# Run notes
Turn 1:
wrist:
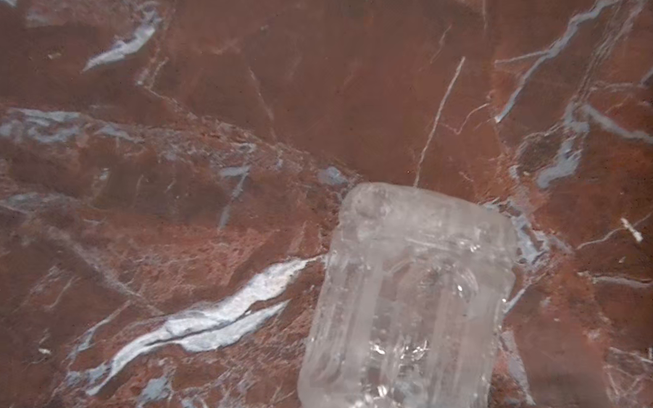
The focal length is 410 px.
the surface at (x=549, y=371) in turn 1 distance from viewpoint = 151 millimeters.
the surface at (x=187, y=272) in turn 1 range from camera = 185 millimeters.
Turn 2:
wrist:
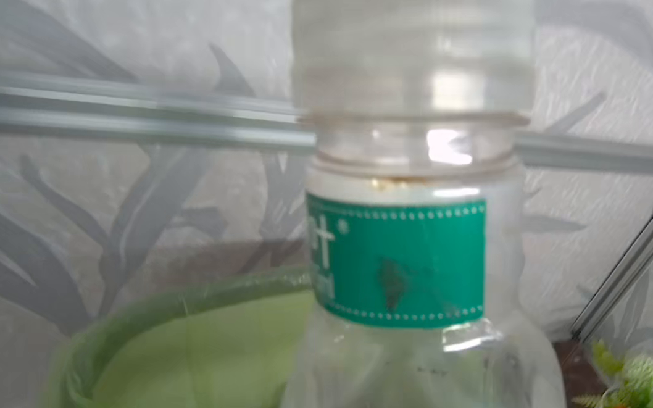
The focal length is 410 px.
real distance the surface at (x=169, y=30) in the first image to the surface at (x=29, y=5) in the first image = 56 millimeters.
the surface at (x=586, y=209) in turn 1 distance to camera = 155 millimeters.
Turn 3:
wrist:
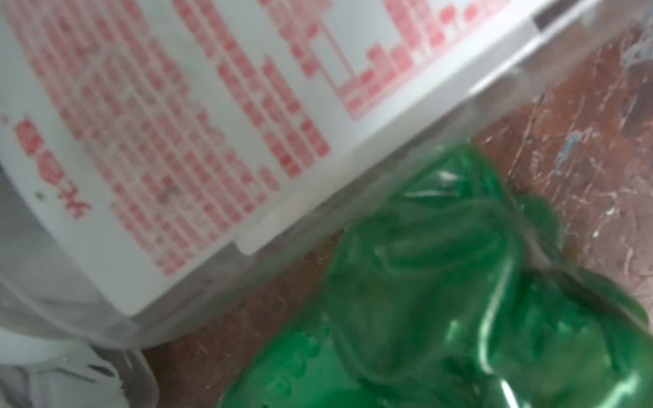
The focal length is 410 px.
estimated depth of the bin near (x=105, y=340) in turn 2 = 280 millimeters.
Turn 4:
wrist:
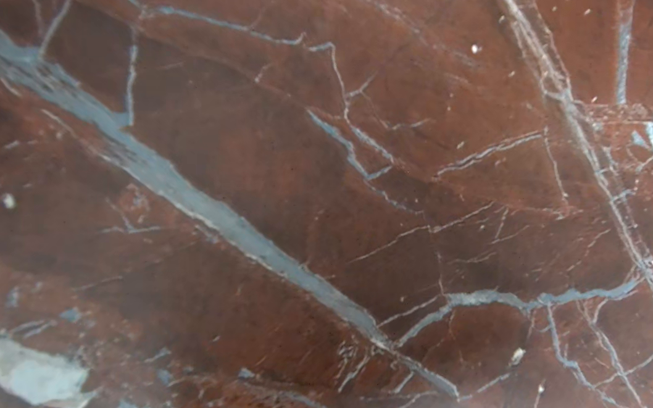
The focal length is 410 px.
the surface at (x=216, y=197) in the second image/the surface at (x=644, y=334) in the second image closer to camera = The surface at (x=216, y=197) in the second image.
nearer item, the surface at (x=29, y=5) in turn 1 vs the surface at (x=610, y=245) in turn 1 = The surface at (x=610, y=245) in turn 1.
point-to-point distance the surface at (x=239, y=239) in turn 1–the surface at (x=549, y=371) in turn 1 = 138 millimeters.
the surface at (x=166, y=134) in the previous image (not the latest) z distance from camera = 71 millimeters.
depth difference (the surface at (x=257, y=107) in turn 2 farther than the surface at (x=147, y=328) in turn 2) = 74 millimeters.
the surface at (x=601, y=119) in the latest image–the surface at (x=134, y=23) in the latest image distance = 125 millimeters.
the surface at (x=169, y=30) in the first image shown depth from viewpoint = 196 millimeters.
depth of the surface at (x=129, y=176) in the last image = 112 millimeters.
